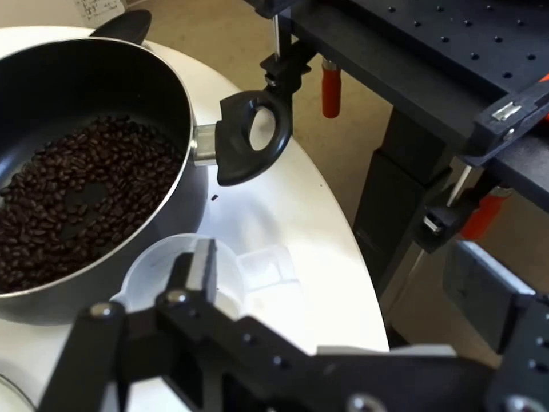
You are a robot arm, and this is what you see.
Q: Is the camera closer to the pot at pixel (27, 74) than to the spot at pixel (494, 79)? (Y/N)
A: N.
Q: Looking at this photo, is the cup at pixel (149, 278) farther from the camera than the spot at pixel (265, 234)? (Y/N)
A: N.
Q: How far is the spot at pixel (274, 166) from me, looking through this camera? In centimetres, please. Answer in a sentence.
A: The spot at pixel (274, 166) lies at roughly 41.9 centimetres from the camera.
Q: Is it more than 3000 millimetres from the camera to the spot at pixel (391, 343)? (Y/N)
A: N.
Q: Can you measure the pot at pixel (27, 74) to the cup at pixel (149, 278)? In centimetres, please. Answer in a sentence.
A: The pot at pixel (27, 74) and the cup at pixel (149, 278) are 23.6 centimetres apart.
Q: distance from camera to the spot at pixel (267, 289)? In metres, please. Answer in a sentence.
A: In camera coordinates, the spot at pixel (267, 289) has a depth of 0.348 metres.
